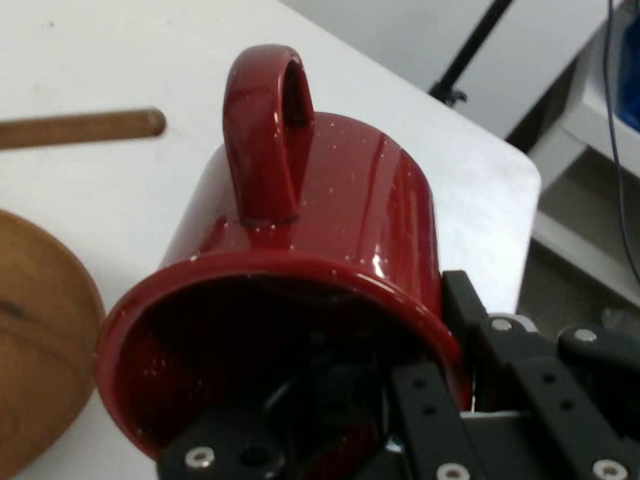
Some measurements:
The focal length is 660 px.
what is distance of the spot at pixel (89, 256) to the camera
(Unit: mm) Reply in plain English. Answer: Measured from the camera, the spot at pixel (89, 256) is 365 mm away.
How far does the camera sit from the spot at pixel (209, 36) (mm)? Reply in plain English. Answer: The estimated depth of the spot at pixel (209, 36) from the camera is 539 mm.
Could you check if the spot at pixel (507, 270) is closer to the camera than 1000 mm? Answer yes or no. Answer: yes
